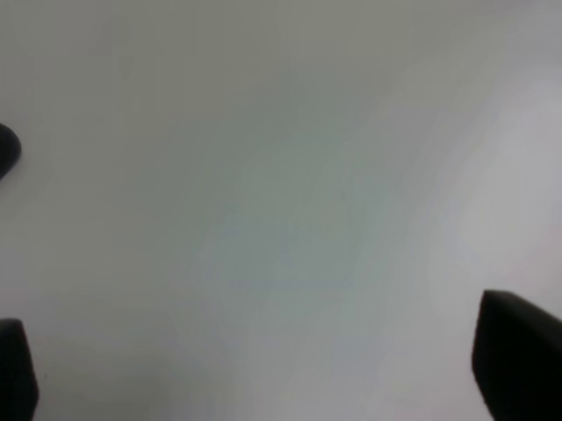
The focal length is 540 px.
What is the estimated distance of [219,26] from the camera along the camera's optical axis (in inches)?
21.72

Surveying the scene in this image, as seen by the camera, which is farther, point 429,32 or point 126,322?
point 429,32

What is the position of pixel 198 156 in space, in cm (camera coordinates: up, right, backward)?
(5.6, -7.5, -46.1)

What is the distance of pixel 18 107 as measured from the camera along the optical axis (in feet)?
1.598

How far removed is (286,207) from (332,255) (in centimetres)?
5.6

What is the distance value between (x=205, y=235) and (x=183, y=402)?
4.97 inches

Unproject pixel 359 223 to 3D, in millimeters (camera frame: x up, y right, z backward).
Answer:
(-1, 58, -428)

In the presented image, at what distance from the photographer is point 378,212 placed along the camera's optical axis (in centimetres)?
43.4

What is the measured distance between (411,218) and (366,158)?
0.069 metres

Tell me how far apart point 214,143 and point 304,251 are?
131 mm

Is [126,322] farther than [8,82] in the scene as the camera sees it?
No

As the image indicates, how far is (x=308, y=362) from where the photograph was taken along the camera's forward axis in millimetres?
367

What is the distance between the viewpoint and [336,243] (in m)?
0.418

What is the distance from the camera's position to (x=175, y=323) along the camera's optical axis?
38.1 cm

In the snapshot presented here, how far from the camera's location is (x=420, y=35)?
550 millimetres

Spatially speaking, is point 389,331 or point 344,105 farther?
point 344,105

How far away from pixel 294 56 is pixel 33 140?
251 millimetres

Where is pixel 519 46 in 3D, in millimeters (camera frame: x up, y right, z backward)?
(175, 234, -545)

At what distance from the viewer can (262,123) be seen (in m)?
0.483

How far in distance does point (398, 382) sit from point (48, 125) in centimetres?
36.0

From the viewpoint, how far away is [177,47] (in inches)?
21.01
